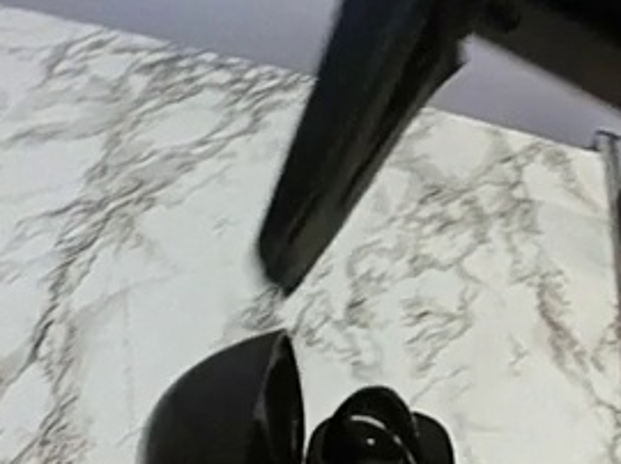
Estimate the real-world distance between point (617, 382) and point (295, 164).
~14.9 inches.
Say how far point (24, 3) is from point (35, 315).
~21.2 inches.
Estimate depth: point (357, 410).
~4.1 inches.
